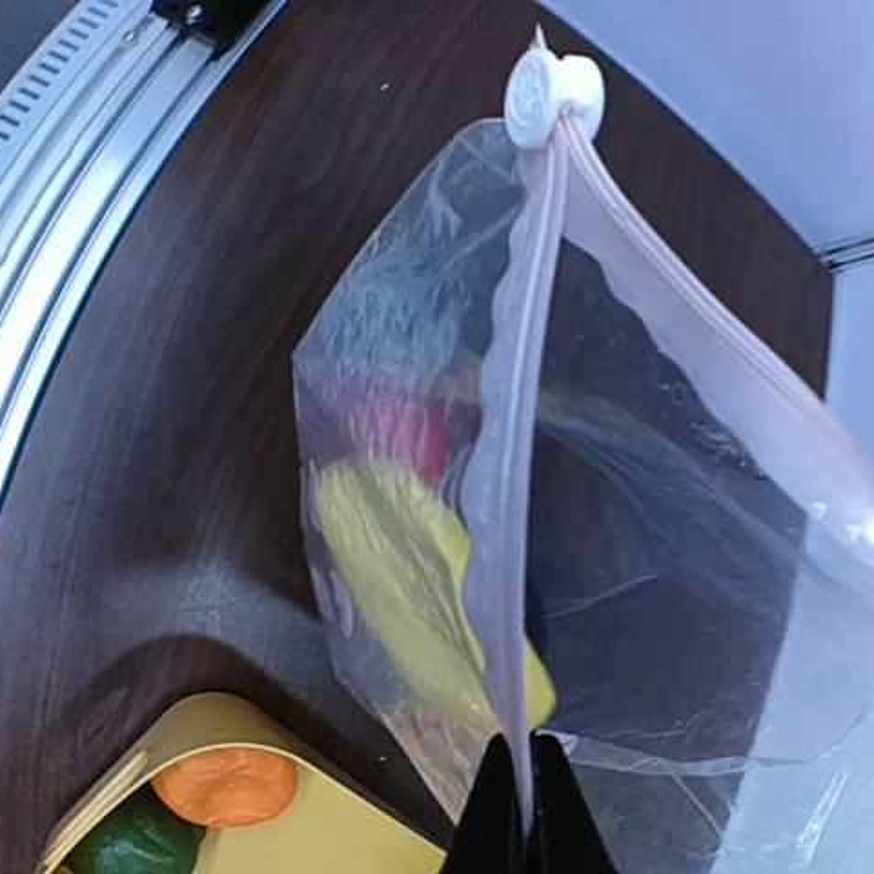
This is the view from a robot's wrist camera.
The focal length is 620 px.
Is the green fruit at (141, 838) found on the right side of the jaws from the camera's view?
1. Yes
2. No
2
